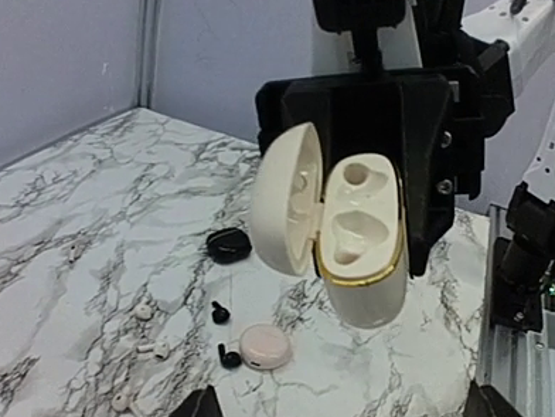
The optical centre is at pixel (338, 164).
Relative to the camera, what is the 3D location of the lid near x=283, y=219? Give three values in millimetres along the axes x right, y down, z forward.
(-13, 13, 112)

